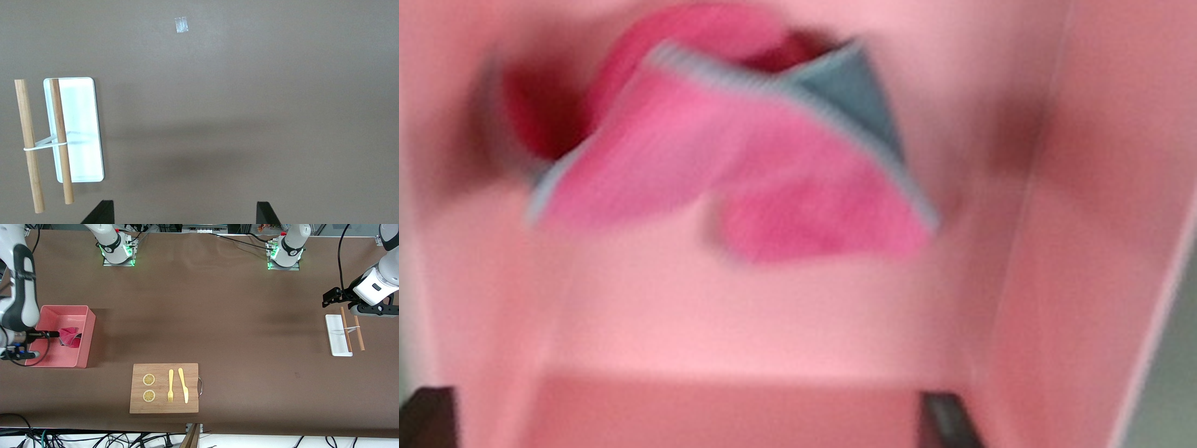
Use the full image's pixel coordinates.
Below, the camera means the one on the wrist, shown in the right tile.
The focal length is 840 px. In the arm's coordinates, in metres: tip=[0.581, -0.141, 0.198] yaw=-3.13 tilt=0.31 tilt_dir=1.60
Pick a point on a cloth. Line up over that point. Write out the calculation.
Cloth: at (724, 152)
Spot straight below the gripper: (712, 107)
Error right in the image: about 0.004 m
Error up in the image: about -0.019 m
Image right, in the arm's axes = (cos(yaw), sin(yaw)) = (cos(-3.13), sin(-3.13)) = (-1.000, -0.012)
Image up, in the arm's axes = (-sin(yaw), cos(yaw)) = (0.012, -1.000)
Move = error right * image right + error up * image up = 0.004 * (-1.000, -0.012) + (-0.019) * (0.012, -1.000) = (-0.004, 0.019) m
Target = tip + move = (0.581, -0.141) + (-0.004, 0.019) = (0.577, -0.122) m
Distance to move = sqrt((-0.004)^2 + 0.019^2) = 0.019 m
Already lined up (within 0.02 m)? 0.019 < 0.02, so yes
